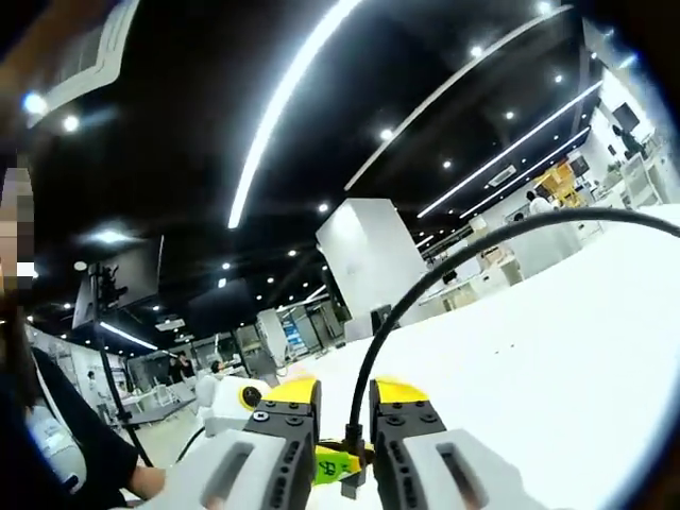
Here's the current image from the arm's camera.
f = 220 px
estimated depth of the spot at pixel (357, 359) - 0.96 m
estimated depth of the spot at pixel (335, 271) - 3.59 m
estimated depth of the spot at pixel (372, 192) - 3.80 m
estimated depth of the spot at pixel (397, 271) - 3.05 m
